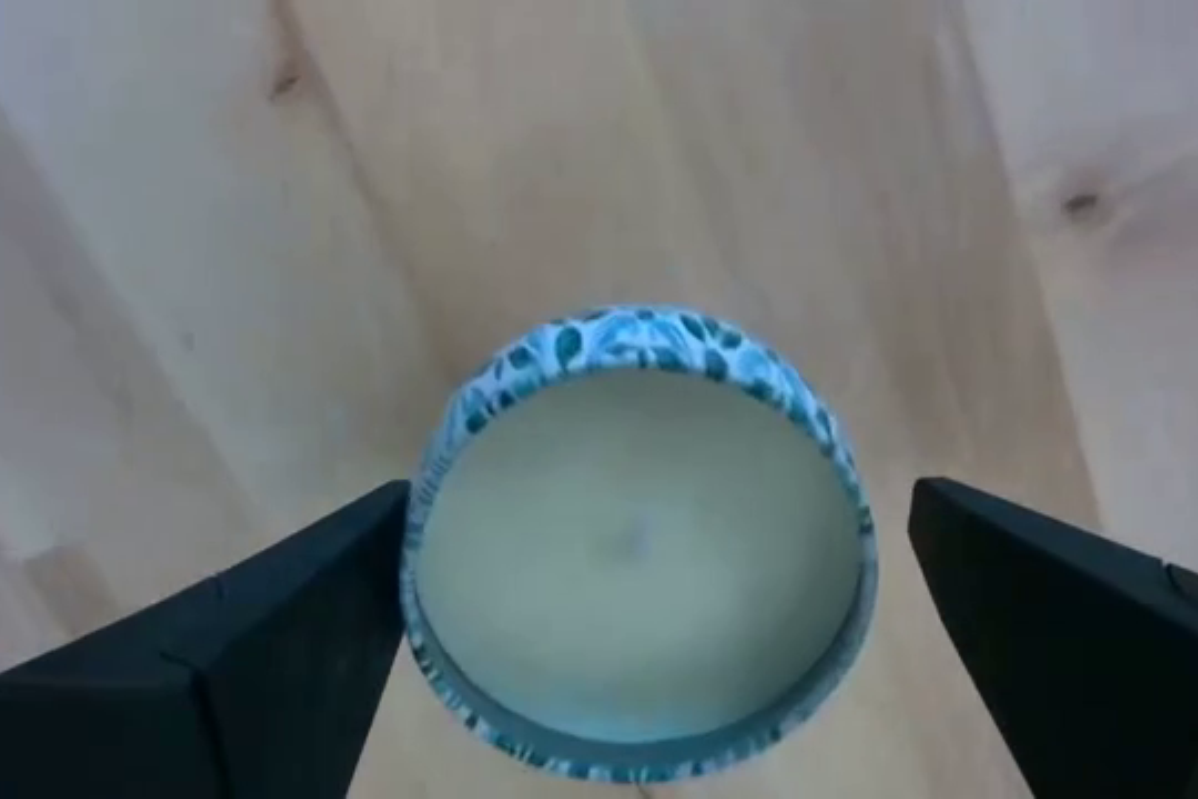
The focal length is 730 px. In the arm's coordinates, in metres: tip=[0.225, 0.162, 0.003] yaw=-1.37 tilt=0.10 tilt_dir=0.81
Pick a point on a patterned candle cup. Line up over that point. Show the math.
Patterned candle cup: pixel (637, 580)
Going straight down, the gripper lands at: (688, 522)
Offset right in the picture ≈ -0.007 m
Offset up in the picture ≈ -0.006 m
Picture right, in the arm's axes = (cos(yaw), sin(yaw)) = (cos(-1.37), sin(-1.37)) = (0.199, -0.980)
Picture up, in the arm's axes = (-sin(yaw), cos(yaw)) = (0.980, 0.199)
Move = offset right × picture right + offset up × picture up = -0.007 × (0.199, -0.980) + (-0.006) × (0.980, 0.199) = (-0.007, 0.006) m
New position = tip + move = (0.225, 0.162) + (-0.007, 0.006) = (0.218, 0.168) m
Length of the move = √((-0.007)² + 0.006²) = 0.009 m
Lined up before the move (within 0.02 m)? 0.009 < 0.02, so yes
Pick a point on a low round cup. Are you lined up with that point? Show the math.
Low round cup: pixel (617, 336)
Going straight down, the gripper lands at: (688, 522)
Offset right in the picture ≈ -0.010 m
Offset up in the picture ≈ 0.032 m
Picture right, in the arm's axes = (cos(yaw), sin(yaw)) = (cos(-1.37), sin(-1.37)) = (0.199, -0.980)
Picture up, in the arm's axes = (-sin(yaw), cos(yaw)) = (0.980, 0.199)
Move = offset right × picture right + offset up × picture up = -0.010 × (0.199, -0.980) + 0.032 × (0.980, 0.199) = (0.029, 0.016) m
New position = tip + move = (0.225, 0.162) + (0.029, 0.016) = (0.254, 0.178) m
Length of the move = √(0.029² + 0.016²) = 0.033 m
Lined up (within 0.02 m)? 0.033 ≥ 0.02, so no
